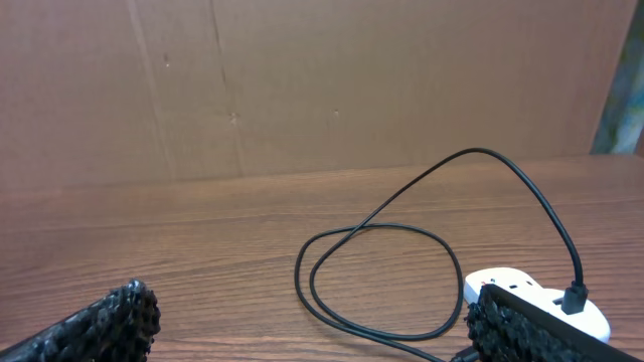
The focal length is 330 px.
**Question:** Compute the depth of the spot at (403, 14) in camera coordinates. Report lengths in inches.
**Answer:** 20.8 in

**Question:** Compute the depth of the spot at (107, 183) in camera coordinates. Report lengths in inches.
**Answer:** 26.5 in

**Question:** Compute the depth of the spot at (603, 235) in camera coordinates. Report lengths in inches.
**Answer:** 15.5 in

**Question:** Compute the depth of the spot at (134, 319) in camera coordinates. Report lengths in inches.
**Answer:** 3.2 in

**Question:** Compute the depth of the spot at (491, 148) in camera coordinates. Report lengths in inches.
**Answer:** 24.2 in

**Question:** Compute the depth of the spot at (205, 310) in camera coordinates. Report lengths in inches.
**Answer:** 13.3 in

